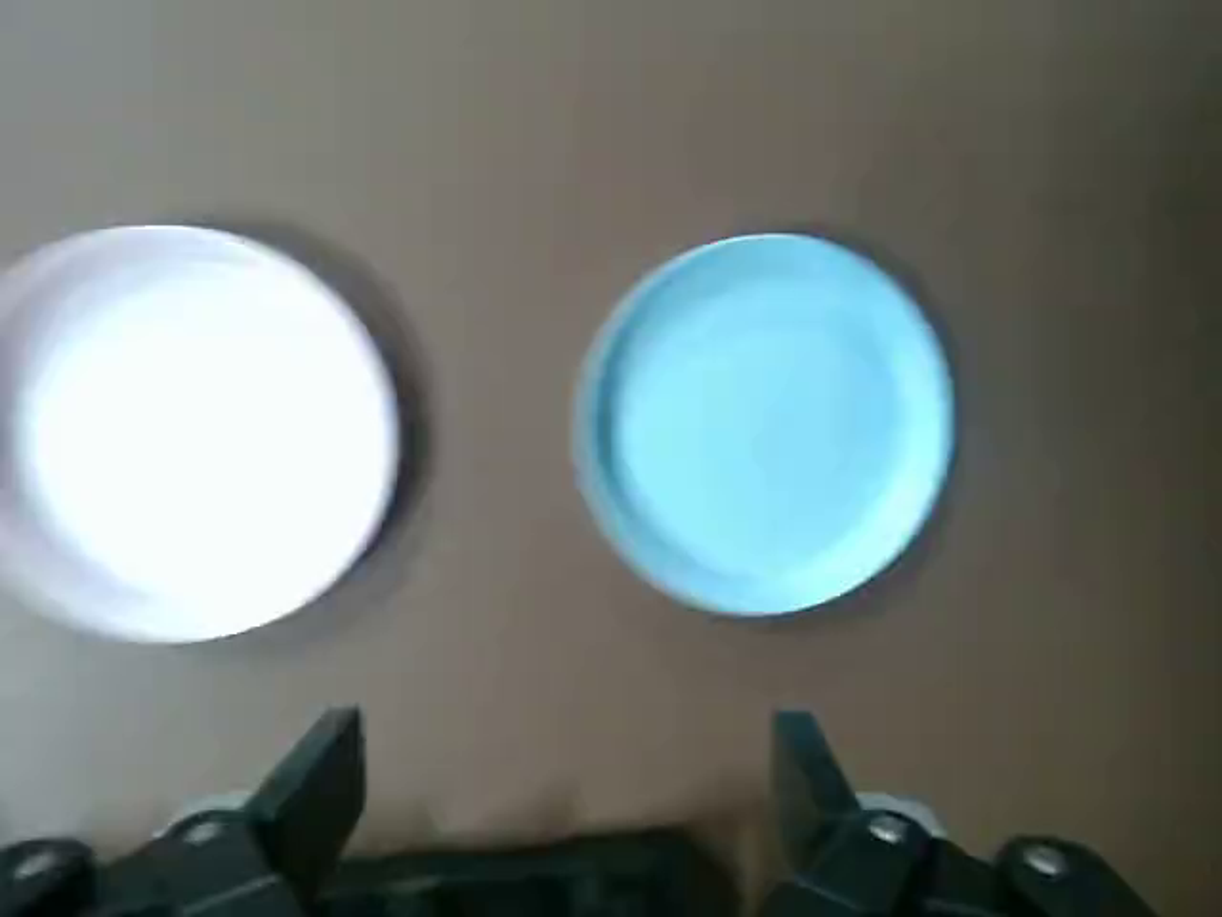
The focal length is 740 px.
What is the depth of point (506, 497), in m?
0.367
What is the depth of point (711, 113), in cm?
36.2
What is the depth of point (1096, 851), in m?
0.422
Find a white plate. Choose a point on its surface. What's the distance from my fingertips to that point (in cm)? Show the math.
Where the fingertips would meet: at (573, 721), depth ≈ 15.6 cm
White plate: at (201, 415), depth ≈ 34.6 cm
Forward = object depth - fingertip depth = 34.6 - 15.6 = 19.0 cm
Right of the fingertips ≈ -18.5 cm
Down from the fingertips ≈ -7.6 cm
Straight-line distance = √(forward² + right² + down²) = √(19.0² + (-18.5)² + (-7.6)²) = 27.6 cm
